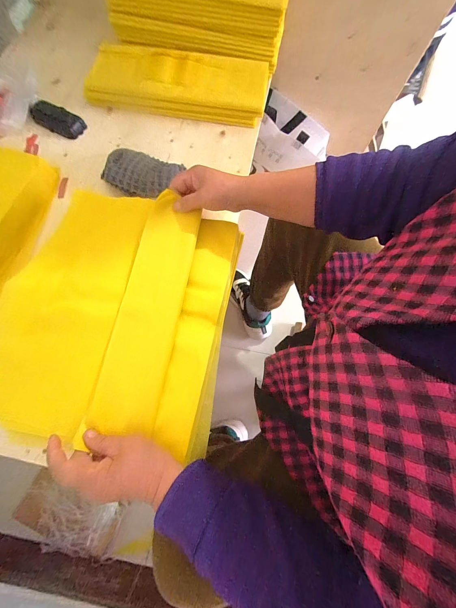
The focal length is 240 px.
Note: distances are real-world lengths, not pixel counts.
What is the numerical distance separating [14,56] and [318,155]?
0.849 m

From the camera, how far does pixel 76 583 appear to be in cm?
55.2

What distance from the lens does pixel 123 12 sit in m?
0.525

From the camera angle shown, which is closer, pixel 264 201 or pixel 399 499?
pixel 399 499

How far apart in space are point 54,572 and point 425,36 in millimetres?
1575

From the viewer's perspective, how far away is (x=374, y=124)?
2.590 ft

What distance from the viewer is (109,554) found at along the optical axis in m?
0.629

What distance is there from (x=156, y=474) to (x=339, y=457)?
202 millimetres

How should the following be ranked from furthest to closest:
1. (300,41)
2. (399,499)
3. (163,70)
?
(300,41) > (163,70) > (399,499)

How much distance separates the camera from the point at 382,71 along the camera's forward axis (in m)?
0.651

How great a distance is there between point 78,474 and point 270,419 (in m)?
0.251

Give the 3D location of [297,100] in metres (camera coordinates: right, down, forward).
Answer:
(0.217, -0.630, 0.744)

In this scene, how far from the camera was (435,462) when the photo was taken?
12.8 cm

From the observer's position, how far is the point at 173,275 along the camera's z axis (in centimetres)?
36.2

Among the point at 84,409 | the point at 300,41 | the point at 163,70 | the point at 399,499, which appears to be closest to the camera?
the point at 399,499

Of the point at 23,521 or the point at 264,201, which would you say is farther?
the point at 23,521

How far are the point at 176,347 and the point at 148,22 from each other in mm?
720

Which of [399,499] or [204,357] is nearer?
[399,499]

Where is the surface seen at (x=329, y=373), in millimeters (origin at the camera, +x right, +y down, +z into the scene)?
(89, 62, 207)

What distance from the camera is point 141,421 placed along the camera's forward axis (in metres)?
0.302

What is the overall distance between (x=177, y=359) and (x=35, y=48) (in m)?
0.878

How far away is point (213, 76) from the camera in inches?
20.16

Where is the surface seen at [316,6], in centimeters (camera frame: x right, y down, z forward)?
(21.4, -71.4, 57.7)
